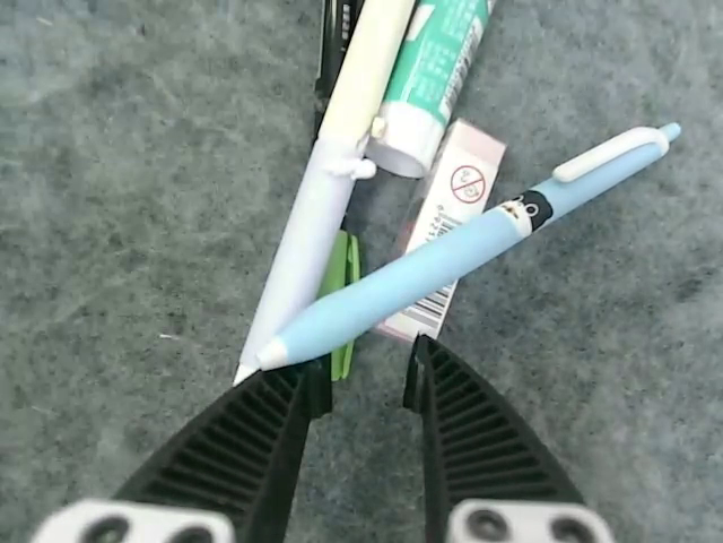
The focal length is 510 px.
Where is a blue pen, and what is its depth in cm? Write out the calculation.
Position in the image: (475, 243)
Edges: (458, 226), (480, 265)
Span in pixels = √((480 − 458)² + (265 − 226)²) = 45 px
Physical span ≈ 1.1 cm
Distance = focal length × physical span ÷ span in pixels = 510 × 1.1 ÷ 45 = 12.5 cm
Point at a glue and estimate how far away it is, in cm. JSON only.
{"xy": [436, 68], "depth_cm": 12.7}
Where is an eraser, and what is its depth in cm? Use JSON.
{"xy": [464, 170], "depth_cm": 12.9}
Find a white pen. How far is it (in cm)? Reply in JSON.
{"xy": [318, 215], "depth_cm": 11.7}
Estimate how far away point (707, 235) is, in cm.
15.5
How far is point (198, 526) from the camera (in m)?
0.071
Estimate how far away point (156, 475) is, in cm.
8.1
